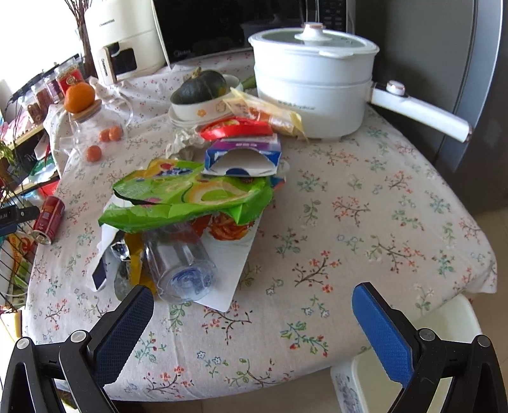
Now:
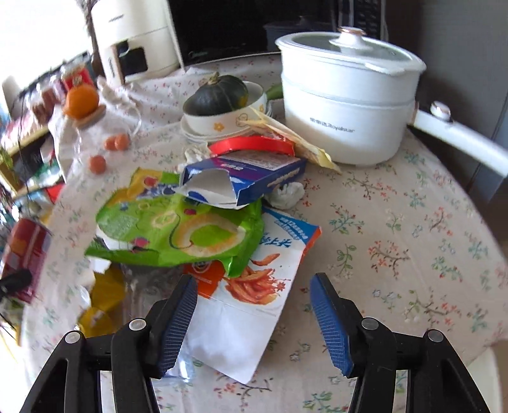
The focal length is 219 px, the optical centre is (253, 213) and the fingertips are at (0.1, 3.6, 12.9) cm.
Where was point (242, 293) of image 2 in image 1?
[222, 234]
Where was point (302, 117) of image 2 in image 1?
[271, 100]
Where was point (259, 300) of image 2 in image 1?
[235, 236]
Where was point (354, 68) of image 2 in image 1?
[310, 55]
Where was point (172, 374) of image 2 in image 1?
[165, 316]
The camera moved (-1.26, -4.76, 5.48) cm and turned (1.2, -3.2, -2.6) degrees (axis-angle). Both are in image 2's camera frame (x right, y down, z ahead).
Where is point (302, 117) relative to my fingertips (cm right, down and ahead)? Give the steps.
Same point in image 1: (271, 100)
Lens distortion: too large to triangulate
Depth by eye ~ 30.3 cm
Right of the camera ~ 7.3 cm
Down from the camera ~ -14.5 cm
Offset = (right, down, depth) - fingertips = (7.3, -14.5, 30.3) - (0.1, 3.6, 12.9) = (7.2, -18.1, 17.4) cm
Between the fingers? no
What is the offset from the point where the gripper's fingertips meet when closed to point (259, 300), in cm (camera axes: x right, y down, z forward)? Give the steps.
Same point in image 1: (235, 236)
Lens distortion: small
With the camera's turn undone = (235, 236) rotated by (-1.2, 3.2, 2.6) degrees = (246, 240)
Parallax in y = 240 - 300 = -60 px
Pixels from centre = 240 - 213 = 27 px
Depth = (focal length * move down - pixels from centre * move ahead) / parallax = (219 * (-4.76) - 27 * 5.48) / (-60) = (-1042.44 - 147.96) / (-60) = -1190.4 / (-60) = 19.8 cm
Right of the camera ~ 0.6 cm
Down from the camera ~ 8.3 cm
Offset = (right, down, depth) - fingertips = (0.6, 8.3, 19.8) - (0.1, 3.6, 12.9) = (0.5, 4.7, 6.9) cm
Between the fingers? no
